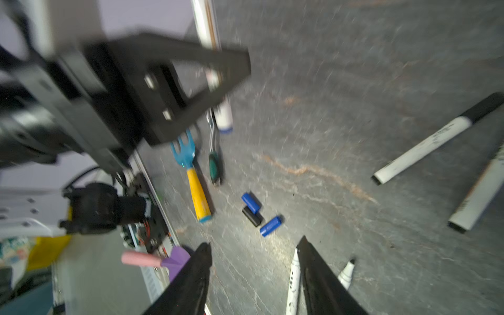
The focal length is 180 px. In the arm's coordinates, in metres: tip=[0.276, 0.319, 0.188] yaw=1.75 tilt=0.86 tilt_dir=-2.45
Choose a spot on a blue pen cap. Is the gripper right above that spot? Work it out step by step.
Blue pen cap: pixel (270, 226)
Where the gripper would land: (317, 220)
Gap right in the image ~ -0.066 m
Gap up in the image ~ -0.009 m
Image right, in the arm's axes = (cos(yaw), sin(yaw)) = (cos(1.75), sin(1.75)) = (-0.178, 0.984)
Image up, in the arm's axes = (-sin(yaw), cos(yaw)) = (-0.984, -0.178)
Move = gap right * image right + gap up * image up = -0.066 * (-0.178, 0.984) + (-0.009) * (-0.984, -0.178) = (0.021, -0.063) m
Goal = tip + move = (0.276, 0.319) + (0.021, -0.063) = (0.297, 0.256) m
Distance to move = sqrt(0.021**2 + (-0.063)**2) = 0.066 m
Lined up (within 0.02 m)? 0.066 >= 0.02, so no
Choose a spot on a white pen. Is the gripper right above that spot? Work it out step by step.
White pen: pixel (294, 277)
Where the gripper would land: (317, 220)
Gap right in the image ~ -0.032 m
Gap up in the image ~ -0.066 m
Image right, in the arm's axes = (cos(yaw), sin(yaw)) = (cos(1.75), sin(1.75)) = (-0.178, 0.984)
Image up, in the arm's axes = (-sin(yaw), cos(yaw)) = (-0.984, -0.178)
Move = gap right * image right + gap up * image up = -0.032 * (-0.178, 0.984) + (-0.066) * (-0.984, -0.178) = (0.071, -0.020) m
Goal = tip + move = (0.276, 0.319) + (0.071, -0.020) = (0.347, 0.299) m
Distance to move = sqrt(0.071**2 + (-0.020)**2) = 0.074 m
Lined up (within 0.02 m)? 0.074 >= 0.02, so no
